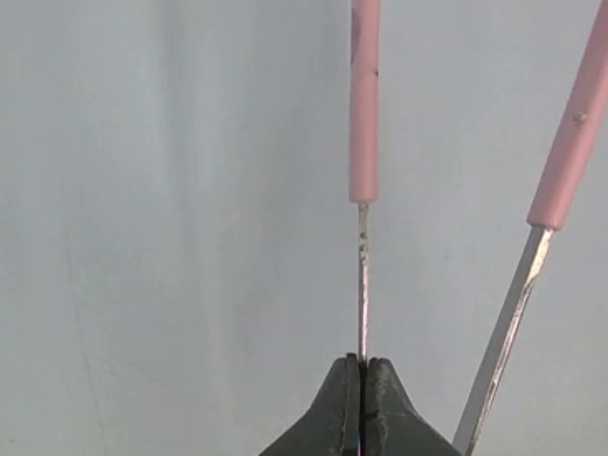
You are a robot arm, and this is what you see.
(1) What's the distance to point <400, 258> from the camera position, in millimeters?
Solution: 317 mm.
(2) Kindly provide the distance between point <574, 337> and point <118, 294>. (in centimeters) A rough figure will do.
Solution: 22 cm.
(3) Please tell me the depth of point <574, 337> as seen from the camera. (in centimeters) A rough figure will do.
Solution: 31 cm.
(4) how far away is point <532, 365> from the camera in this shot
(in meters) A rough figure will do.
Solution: 0.30 m.
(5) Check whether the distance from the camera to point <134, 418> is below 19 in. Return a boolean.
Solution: True
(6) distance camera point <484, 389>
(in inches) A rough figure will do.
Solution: 12 in.
